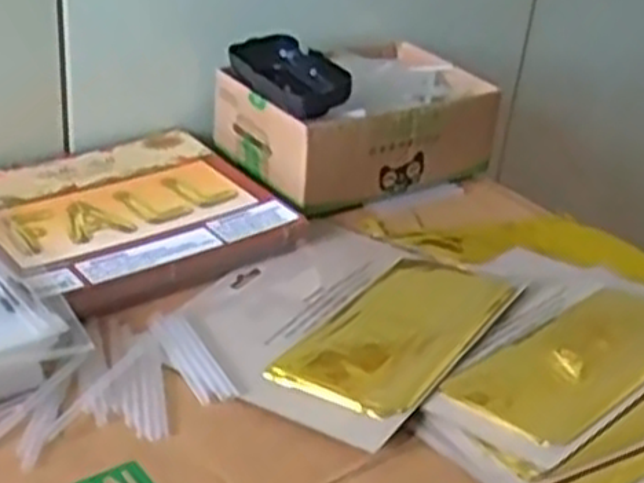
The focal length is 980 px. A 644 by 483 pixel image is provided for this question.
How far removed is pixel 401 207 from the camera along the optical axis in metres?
0.73

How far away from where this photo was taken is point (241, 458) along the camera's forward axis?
0.48 metres

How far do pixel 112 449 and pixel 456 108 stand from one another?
0.37m

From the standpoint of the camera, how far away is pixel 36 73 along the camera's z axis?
768 millimetres

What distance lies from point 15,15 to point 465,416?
0.48 m

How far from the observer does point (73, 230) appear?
0.63m

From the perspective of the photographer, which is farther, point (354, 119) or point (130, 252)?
point (354, 119)

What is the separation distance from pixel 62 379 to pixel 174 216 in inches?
6.53

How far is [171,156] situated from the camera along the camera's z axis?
0.73 metres

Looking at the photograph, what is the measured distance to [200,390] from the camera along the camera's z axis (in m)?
0.52

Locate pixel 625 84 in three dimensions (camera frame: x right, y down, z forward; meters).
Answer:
(0.453, -0.234, 1.457)

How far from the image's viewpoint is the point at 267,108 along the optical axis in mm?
694

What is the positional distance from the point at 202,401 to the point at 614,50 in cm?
109.3

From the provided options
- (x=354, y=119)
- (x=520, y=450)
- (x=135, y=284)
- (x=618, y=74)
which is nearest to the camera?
(x=520, y=450)

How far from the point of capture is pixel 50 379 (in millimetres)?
516

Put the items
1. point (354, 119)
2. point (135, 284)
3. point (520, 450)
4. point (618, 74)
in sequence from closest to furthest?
1. point (520, 450)
2. point (135, 284)
3. point (354, 119)
4. point (618, 74)

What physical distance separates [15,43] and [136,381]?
356 mm

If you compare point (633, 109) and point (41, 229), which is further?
point (633, 109)

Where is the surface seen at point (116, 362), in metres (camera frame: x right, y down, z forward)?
(-0.112, 0.066, 0.540)

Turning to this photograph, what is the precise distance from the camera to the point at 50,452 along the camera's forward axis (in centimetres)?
47.9

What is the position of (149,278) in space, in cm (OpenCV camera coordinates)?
(-10.4, 2.2, 59.6)

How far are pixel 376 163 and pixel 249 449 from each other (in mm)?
286

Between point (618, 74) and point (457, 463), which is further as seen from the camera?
point (618, 74)
